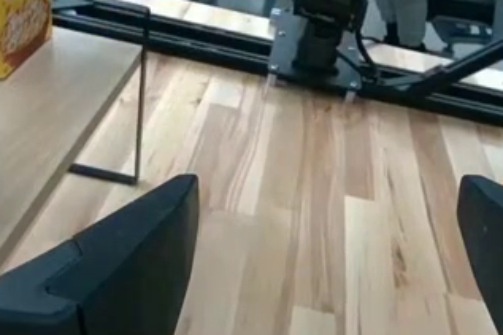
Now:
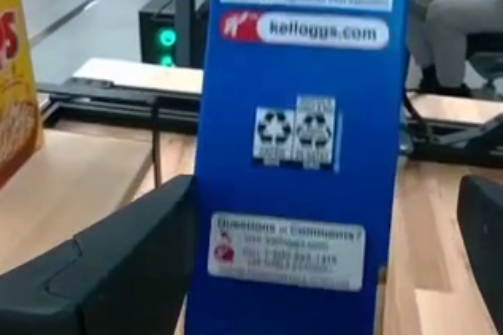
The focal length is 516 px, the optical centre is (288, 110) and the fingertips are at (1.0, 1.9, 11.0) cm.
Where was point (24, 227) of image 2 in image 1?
[39, 98]
